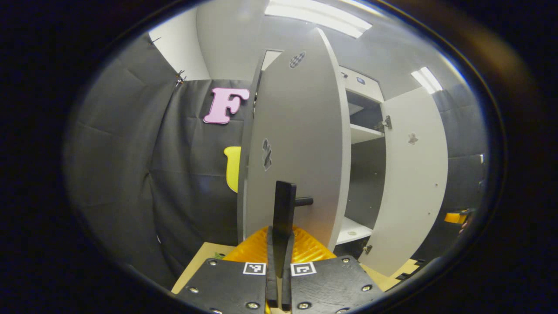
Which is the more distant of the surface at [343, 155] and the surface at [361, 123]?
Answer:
The surface at [361, 123].
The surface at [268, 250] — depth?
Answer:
8 centimeters.
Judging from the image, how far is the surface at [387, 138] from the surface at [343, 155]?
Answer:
approx 49 centimeters
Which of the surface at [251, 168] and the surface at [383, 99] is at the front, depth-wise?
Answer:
The surface at [251, 168], I think.
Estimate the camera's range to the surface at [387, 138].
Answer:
Looks like 42 centimeters.
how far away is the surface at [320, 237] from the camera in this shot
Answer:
Maybe 11 centimeters.
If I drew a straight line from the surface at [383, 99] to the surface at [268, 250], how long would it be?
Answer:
It's about 67 centimeters.
